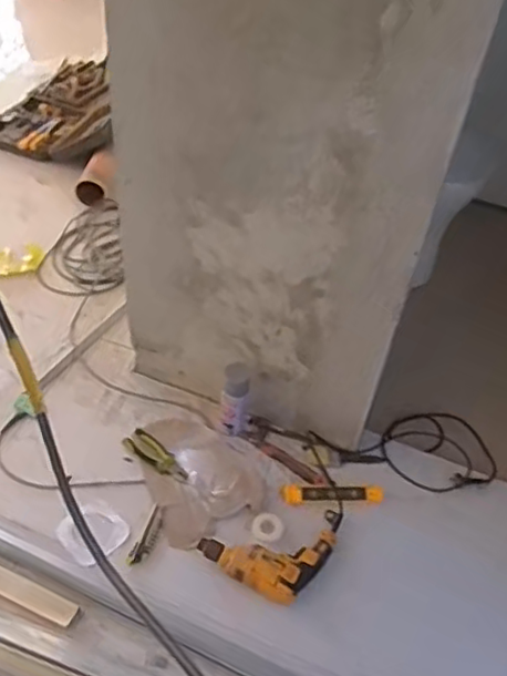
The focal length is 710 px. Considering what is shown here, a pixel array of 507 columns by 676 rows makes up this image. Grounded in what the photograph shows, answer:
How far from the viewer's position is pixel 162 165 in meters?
1.417

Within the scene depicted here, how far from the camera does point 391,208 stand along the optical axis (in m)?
1.264

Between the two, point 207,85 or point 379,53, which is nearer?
point 379,53

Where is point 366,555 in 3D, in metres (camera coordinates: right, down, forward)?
(0.234, 0.449, 1.476)

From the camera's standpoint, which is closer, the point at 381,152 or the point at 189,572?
the point at 381,152

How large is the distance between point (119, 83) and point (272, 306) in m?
0.550

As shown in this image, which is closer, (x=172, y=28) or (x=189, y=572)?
(x=172, y=28)

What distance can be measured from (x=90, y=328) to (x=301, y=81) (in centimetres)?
105.4

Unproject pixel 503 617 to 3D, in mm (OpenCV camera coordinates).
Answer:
(457, 512, 1321)

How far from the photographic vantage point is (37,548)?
1.477 m

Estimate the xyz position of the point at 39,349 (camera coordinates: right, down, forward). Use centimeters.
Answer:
(-58.5, 3.2, 191.5)

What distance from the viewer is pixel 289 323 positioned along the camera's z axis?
1.551m

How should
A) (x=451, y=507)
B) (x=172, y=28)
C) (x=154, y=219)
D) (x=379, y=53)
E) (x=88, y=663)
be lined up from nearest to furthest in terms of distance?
1. (x=379, y=53)
2. (x=172, y=28)
3. (x=88, y=663)
4. (x=154, y=219)
5. (x=451, y=507)

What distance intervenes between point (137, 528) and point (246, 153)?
0.832 metres

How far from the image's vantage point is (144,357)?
1.835 m

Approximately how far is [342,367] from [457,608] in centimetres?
53.3

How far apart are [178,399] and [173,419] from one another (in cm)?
8.4

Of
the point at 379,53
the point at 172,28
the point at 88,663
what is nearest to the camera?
the point at 379,53

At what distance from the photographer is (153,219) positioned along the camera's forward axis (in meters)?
1.496

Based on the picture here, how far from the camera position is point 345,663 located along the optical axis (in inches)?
53.54

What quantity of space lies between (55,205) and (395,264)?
1.350m

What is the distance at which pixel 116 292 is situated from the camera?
2087mm

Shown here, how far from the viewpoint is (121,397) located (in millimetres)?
1802
